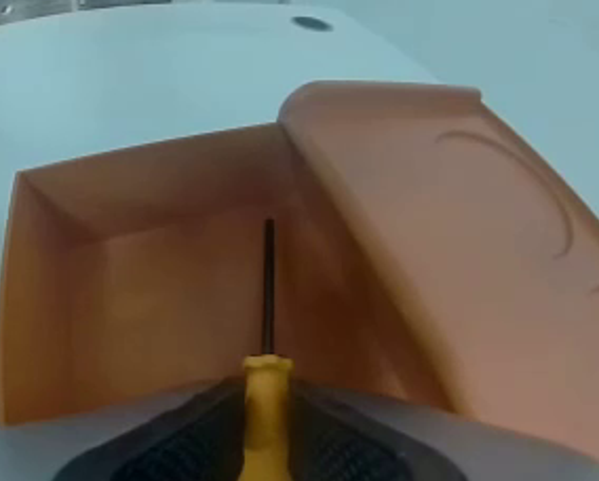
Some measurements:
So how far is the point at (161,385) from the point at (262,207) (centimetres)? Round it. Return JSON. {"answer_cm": 11}
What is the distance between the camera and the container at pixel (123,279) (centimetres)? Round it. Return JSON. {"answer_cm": 15}
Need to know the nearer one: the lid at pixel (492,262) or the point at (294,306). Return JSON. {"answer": "lid at pixel (492,262)"}
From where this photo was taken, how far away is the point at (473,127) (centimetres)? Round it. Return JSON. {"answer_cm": 17}
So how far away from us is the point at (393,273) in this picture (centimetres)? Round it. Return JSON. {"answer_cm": 11}
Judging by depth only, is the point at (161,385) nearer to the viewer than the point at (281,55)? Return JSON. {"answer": true}
